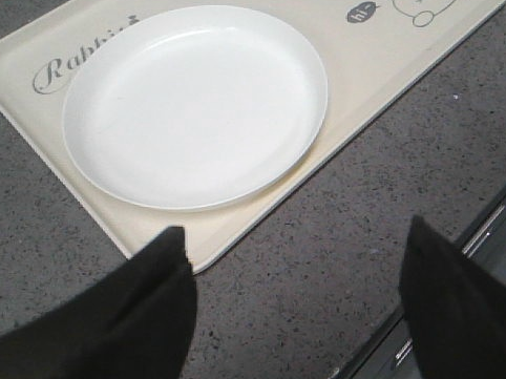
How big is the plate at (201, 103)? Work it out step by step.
Physical size: about 18.1 cm
Edges: (64, 107), (325, 107)
Apparent size = 325 - 64 = 261 px
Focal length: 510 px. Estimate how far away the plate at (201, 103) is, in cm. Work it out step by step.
Distance = focal length * physical size / apparent size = 510 * 18.1 / 261 = 35.4 cm
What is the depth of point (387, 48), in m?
0.402
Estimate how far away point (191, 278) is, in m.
0.108
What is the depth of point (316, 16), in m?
0.428
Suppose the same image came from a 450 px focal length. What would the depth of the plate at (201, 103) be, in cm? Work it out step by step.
Distance = focal length * physical size / apparent size = 450 * 18.1 / 261 = 31.2 cm
